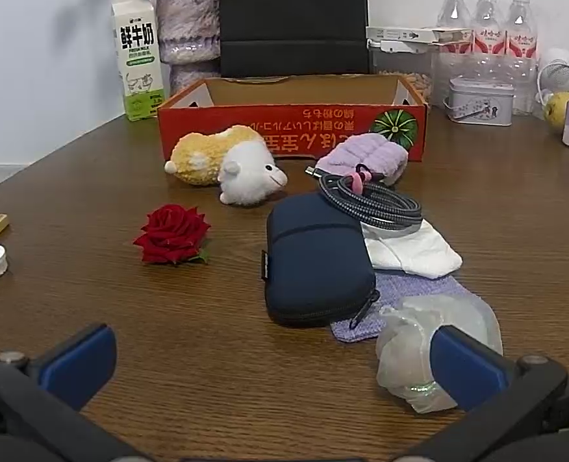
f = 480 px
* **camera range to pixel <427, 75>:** 74.6 cm
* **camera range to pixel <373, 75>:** 73.5 cm
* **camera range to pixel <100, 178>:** 56.8 cm
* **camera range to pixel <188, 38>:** 78.4 cm
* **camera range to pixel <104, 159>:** 63.1 cm
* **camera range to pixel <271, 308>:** 30.0 cm
